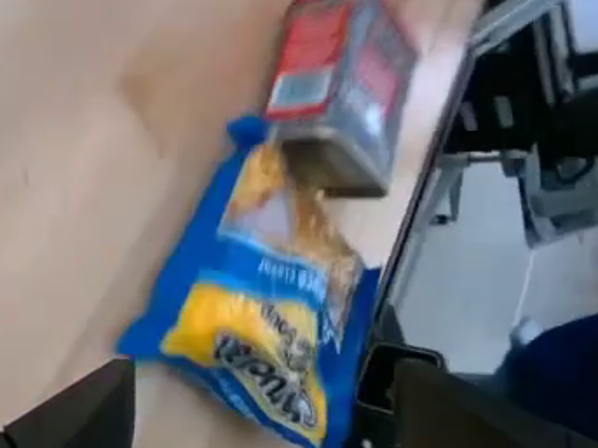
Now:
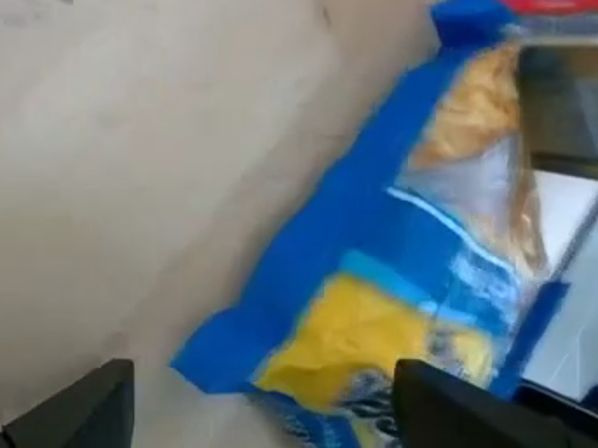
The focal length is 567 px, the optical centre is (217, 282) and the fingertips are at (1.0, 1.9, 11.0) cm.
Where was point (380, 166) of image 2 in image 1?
[211, 220]
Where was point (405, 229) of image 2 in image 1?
[229, 252]
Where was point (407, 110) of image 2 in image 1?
[221, 188]
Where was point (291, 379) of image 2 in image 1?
[183, 344]
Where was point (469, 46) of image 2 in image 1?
[249, 145]
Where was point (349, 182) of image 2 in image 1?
[196, 232]
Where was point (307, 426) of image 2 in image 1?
[208, 380]
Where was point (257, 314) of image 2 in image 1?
[158, 315]
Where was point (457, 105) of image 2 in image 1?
[245, 180]
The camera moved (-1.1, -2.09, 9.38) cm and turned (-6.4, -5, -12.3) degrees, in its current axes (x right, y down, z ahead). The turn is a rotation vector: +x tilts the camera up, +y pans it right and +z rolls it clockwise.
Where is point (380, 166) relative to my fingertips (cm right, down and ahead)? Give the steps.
In image 1: (211, 220)
Lens distortion: small
Without the rotation = (211, 220) rotated by (6.4, 5, 12.3) degrees = (281, 160)
Parallax in x = 281 − 380 = -99 px
Pixels from centre = 281 − 217 = 64 px
Depth = (focal length × move right − pixels from centre × move ahead) / parallax = (567 × (-1.1) − 64 × 9.38) / (-99) = (-623.7 − 600.32) / (-99) = -1224.02 / (-99) = 12.4 cm
Right of the camera = (x − centre x) × depth / focal length = (380 − 217) × 12.4 / 567 = 3.6 cm
Down from the camera = (y − centre y) × depth / focal length = (166 − 282) × 12.4 / 567 = -2.5 cm
From the fingertips = (right, down, depth) − fingertips = (3.6, -2.5, 12.4) − (1.0, 1.9, 11.0) = (2.6, -4.4, 1.4) cm
Would closing now pinch that exact spot? no
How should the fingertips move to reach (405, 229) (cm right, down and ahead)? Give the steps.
In image 1: (229, 252)
Lens distortion: small
Without the rotation = (229, 252) rotated by (6.4, 5, 12.3) degrees = (292, 197)
Parallax in x = 292 − 405 = -113 px
Pixels from centre = 292 − 217 = 75 px
Depth = (focal length × move right − pixels from centre × move ahead) / parallax = (567 × (-1.1) − 75 × 9.38) / (-113) = (-623.7 − 703.5) / (-113) = -1327.2 / (-113) = 11.7 cm
Right of the camera = (x − centre x) × depth / focal length = (405 − 217) × 11.7 / 567 = 3.9 cm
Down from the camera = (y − centre y) × depth / focal length = (229 − 282) × 11.7 / 567 = -1.1 cm
From the fingertips = (right, down, depth) − fingertips = (3.9, -1.1, 11.7) − (1.0, 1.9, 11.0) = (2.9, -3.0, 0.7) cm
Would closing now pinch that exact spot? no
